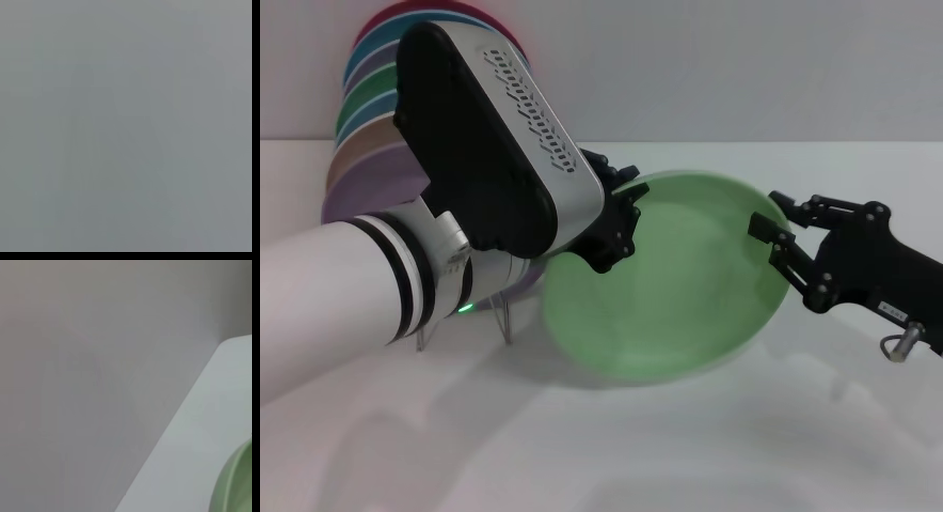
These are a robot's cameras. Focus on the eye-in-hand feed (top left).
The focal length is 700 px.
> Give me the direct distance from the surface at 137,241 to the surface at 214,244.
7.1 centimetres
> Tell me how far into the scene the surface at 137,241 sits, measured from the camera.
57.8 centimetres
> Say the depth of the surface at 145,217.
57.7 centimetres
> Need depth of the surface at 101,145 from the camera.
61.8 centimetres
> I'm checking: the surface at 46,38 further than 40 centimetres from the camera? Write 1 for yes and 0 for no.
1
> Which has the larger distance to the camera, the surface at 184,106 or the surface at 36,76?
the surface at 36,76
